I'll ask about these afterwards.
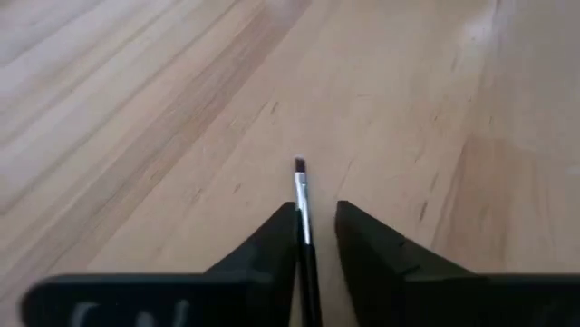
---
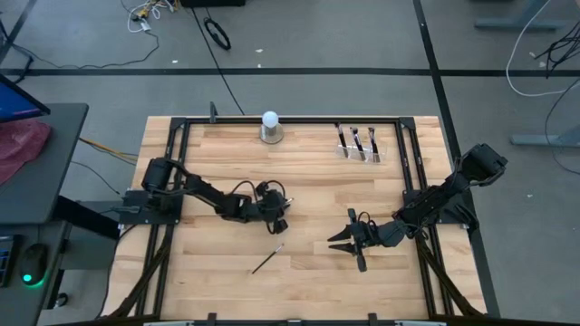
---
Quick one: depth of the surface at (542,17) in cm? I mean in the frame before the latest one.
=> 15.2cm
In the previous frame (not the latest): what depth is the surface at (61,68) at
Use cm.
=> 15.0cm
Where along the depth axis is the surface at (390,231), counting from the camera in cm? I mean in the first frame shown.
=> 7.9cm
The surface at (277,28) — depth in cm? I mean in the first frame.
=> 15.6cm
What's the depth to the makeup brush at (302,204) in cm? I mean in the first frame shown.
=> 9.9cm
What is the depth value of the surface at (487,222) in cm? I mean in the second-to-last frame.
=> 9.9cm
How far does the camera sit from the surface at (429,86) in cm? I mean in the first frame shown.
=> 13.1cm
